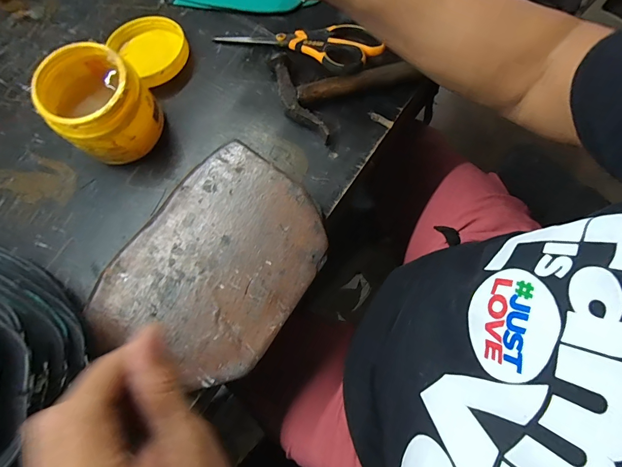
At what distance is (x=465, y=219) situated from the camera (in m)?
0.482

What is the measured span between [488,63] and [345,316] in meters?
0.878

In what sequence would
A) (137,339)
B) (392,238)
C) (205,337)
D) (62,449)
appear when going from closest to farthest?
(62,449) → (137,339) → (205,337) → (392,238)

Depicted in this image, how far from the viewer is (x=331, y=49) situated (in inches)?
16.50

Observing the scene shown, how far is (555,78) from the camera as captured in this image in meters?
0.294

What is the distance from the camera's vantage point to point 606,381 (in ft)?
0.573

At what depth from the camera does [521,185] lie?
0.573 m

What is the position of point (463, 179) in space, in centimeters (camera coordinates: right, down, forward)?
(22.6, -7.9, 53.4)

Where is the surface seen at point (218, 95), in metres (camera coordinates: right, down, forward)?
(-0.110, -0.164, 0.428)

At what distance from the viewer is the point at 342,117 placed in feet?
1.368

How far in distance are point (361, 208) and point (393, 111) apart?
682 mm

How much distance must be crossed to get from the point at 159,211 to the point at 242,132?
0.129 meters

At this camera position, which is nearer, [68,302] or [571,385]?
[571,385]

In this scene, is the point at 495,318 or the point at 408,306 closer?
the point at 495,318

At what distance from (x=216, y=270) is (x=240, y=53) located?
271 millimetres

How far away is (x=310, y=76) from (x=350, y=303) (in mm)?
792

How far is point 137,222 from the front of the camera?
1.278 feet

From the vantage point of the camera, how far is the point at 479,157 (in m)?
0.658

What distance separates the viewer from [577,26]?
0.953 ft

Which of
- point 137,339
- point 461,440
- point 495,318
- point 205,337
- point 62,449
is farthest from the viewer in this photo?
point 205,337

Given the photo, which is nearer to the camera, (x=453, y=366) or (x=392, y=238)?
(x=453, y=366)

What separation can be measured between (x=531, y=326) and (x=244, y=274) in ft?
0.791

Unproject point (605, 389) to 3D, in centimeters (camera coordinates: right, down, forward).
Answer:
(14.3, 7.6, 17.4)
